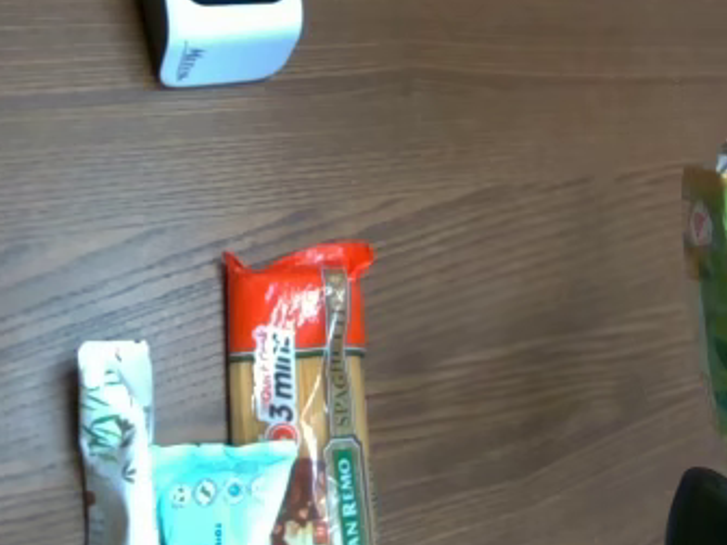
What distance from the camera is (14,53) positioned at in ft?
1.318

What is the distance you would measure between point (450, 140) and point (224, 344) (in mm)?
241

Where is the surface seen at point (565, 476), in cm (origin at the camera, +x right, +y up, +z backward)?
(14.3, -14.7, -53.0)

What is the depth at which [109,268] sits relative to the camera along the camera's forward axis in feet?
1.321

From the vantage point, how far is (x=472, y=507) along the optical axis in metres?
0.487

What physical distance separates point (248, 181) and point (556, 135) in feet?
0.919

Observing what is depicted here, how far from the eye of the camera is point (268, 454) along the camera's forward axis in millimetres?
386

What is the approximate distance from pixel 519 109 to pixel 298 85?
19.7 centimetres

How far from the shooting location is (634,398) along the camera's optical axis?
57.8cm

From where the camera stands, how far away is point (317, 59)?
19.90 inches

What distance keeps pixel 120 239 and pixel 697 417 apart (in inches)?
18.89

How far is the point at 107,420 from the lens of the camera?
341mm

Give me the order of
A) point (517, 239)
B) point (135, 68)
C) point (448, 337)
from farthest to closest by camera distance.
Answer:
1. point (517, 239)
2. point (448, 337)
3. point (135, 68)

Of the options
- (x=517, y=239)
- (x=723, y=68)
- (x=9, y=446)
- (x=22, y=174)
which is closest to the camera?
(x=9, y=446)

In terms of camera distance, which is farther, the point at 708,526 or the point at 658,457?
the point at 658,457

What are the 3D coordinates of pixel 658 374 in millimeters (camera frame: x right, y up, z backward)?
(235, -82, -597)

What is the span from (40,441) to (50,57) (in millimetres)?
230

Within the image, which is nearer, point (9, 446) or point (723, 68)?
point (9, 446)

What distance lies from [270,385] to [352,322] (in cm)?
6.4

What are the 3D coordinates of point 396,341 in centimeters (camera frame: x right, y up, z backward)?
(2.0, -4.7, -48.6)

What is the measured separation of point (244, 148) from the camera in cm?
46.2

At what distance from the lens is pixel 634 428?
0.571 m

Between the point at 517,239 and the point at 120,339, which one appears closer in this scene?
the point at 120,339
